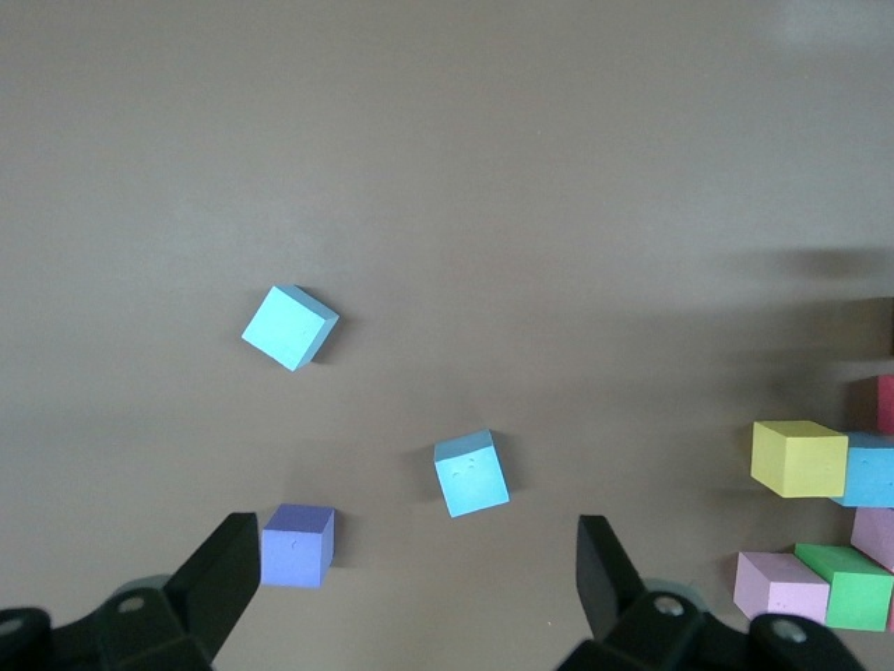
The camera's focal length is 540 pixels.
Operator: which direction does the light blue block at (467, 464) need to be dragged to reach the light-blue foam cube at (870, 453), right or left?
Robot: right
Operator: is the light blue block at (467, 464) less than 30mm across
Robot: no
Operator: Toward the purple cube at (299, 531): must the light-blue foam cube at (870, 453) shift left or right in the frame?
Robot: left
